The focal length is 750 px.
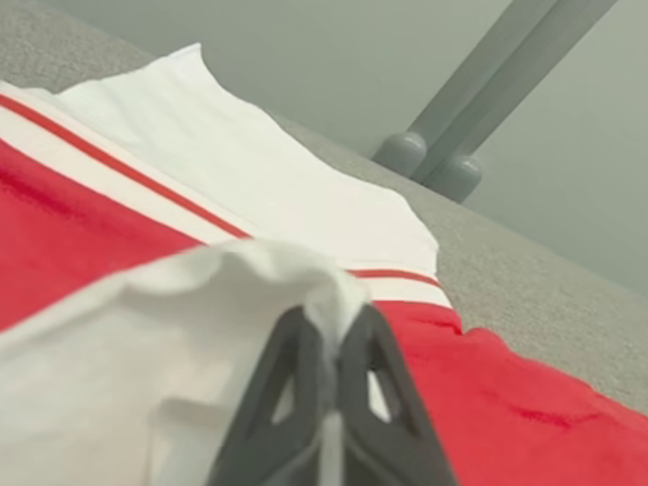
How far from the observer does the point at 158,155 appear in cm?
24.0

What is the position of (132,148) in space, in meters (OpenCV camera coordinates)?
(-0.059, -0.030, 0.233)

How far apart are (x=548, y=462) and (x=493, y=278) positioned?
0.099m

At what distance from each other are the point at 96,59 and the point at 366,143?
0.412 m

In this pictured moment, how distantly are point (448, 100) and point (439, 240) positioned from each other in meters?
0.356

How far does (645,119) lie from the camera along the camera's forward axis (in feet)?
2.204

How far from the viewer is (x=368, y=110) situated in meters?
0.648

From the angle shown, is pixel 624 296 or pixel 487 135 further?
pixel 487 135

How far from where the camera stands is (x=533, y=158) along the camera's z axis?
701 mm

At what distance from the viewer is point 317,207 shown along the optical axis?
0.276 m

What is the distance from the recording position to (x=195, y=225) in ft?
0.712

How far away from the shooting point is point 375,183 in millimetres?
340

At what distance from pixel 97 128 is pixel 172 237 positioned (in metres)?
0.044

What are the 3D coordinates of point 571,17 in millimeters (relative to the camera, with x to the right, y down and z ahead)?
(196, -179, 603)

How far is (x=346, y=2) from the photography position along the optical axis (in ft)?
1.908

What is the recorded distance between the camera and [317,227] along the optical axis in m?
0.266

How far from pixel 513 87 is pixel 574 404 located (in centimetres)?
43.4

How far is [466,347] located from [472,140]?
462mm

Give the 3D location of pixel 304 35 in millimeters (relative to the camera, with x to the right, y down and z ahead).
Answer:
(-15, -164, 599)
